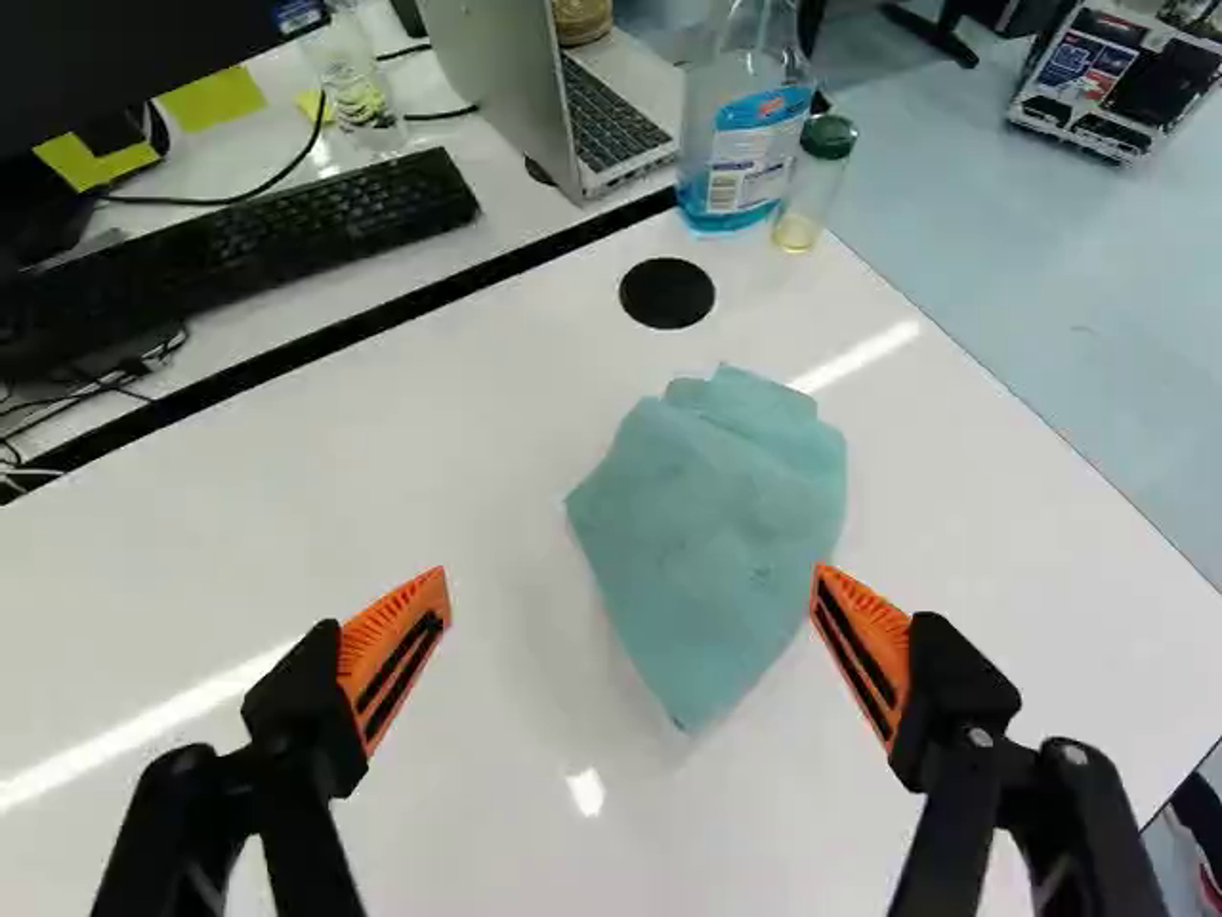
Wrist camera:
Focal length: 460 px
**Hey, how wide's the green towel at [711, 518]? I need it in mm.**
Just about 209mm.

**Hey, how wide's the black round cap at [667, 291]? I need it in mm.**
Just about 90mm.

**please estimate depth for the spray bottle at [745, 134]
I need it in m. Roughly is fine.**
The spray bottle at [745, 134] sits about 0.38m away.

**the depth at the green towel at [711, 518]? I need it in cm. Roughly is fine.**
About 28cm from the camera.

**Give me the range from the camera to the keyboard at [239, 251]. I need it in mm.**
Roughly 406mm from the viewpoint.

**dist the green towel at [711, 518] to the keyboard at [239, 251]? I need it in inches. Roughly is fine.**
19in or so.

